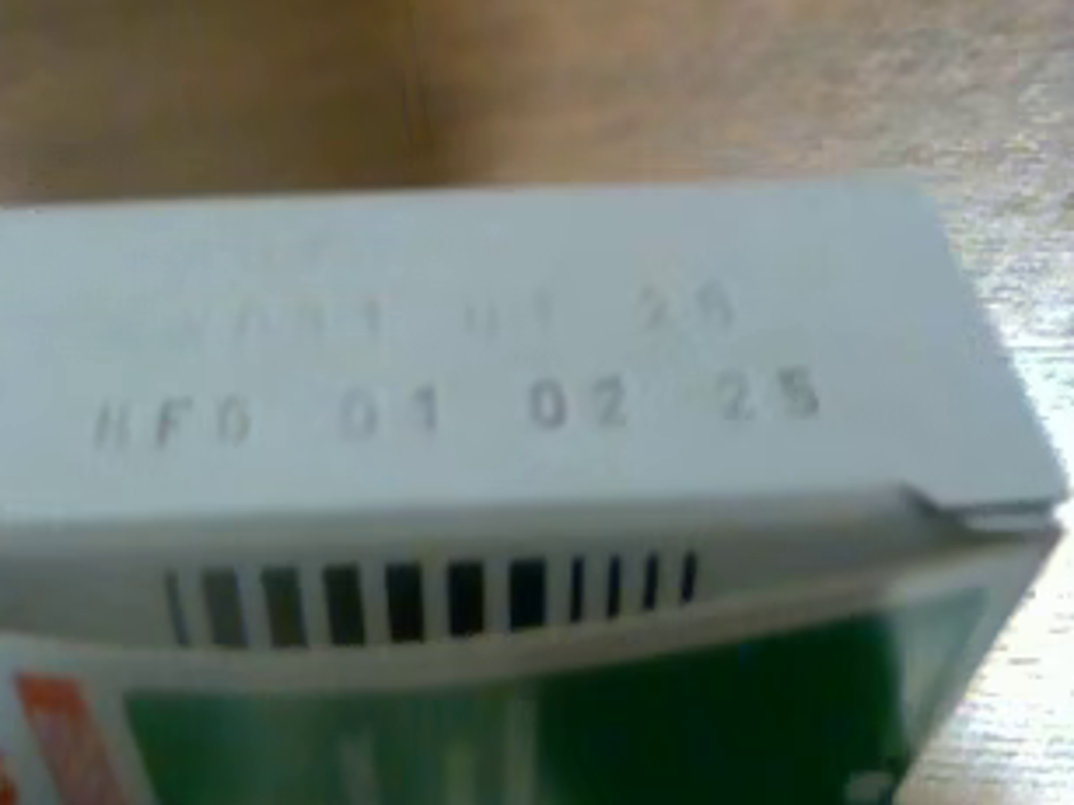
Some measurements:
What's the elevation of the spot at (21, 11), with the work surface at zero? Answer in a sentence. It's 0.0 centimetres up.
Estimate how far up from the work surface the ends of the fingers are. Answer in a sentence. The drop is 5.1 centimetres.
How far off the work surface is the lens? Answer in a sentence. It's 11.7 centimetres up.
